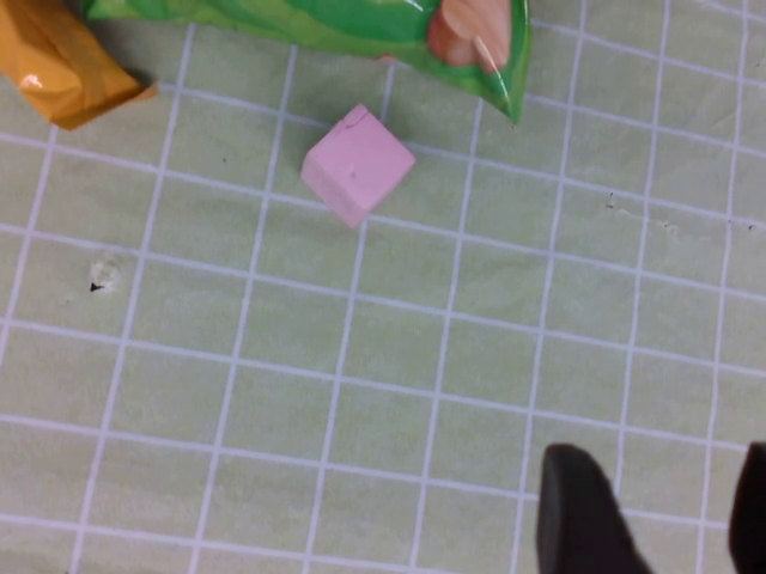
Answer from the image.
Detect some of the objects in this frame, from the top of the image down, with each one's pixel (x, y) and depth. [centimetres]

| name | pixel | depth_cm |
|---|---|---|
| green plastic snack bag | [478, 47] | 31.6 |
| orange snack wrapper | [53, 59] | 28.1 |
| pink cube | [359, 162] | 31.4 |

